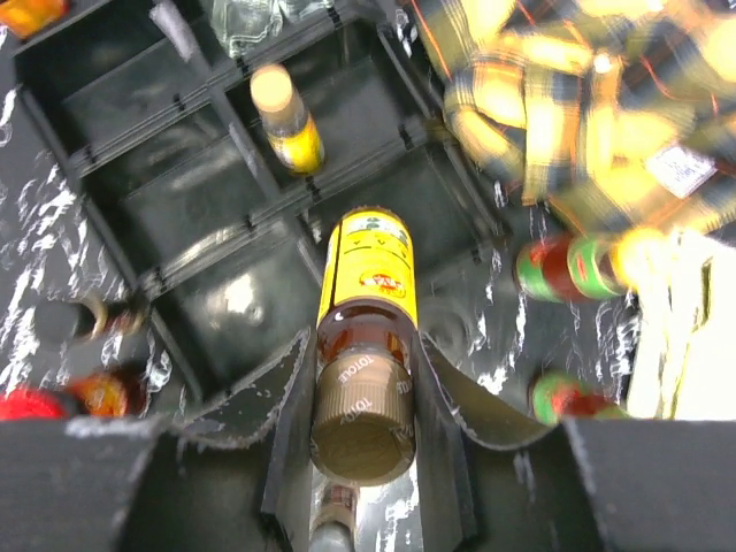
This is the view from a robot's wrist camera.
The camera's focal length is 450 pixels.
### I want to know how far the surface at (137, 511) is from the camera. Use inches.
1.3 in

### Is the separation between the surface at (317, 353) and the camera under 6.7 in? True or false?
True

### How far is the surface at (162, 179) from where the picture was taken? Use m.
0.457 m

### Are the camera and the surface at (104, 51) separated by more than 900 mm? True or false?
False

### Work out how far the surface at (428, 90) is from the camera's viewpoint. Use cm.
42.3 cm

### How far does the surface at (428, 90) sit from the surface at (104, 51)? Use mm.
315 mm

